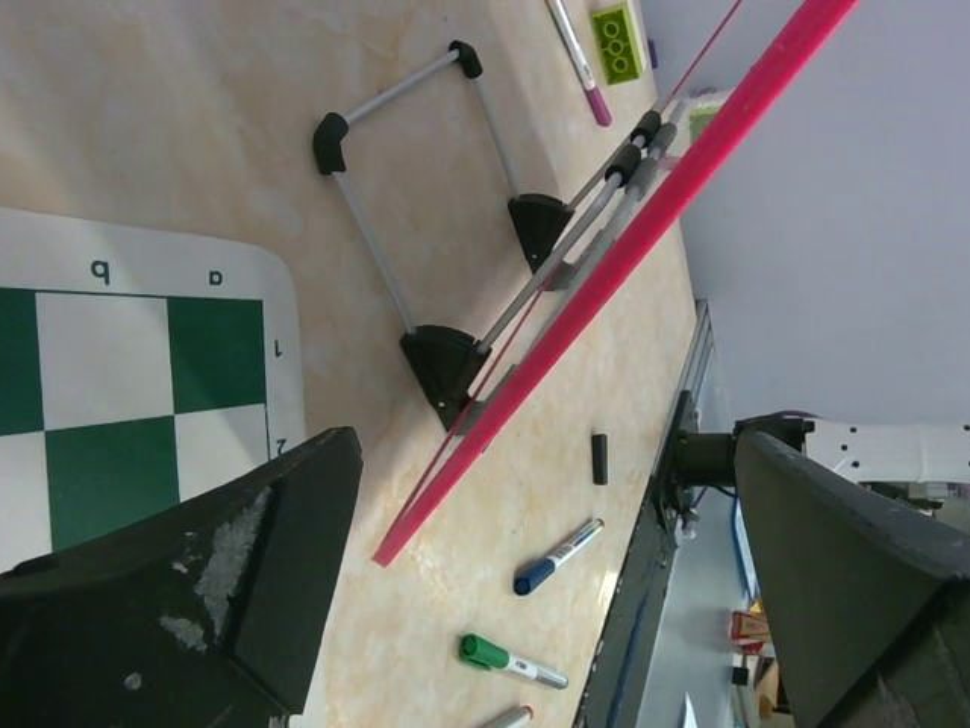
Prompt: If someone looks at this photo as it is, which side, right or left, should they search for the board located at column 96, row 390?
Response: left

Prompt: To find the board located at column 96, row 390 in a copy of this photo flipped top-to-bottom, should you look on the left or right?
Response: left

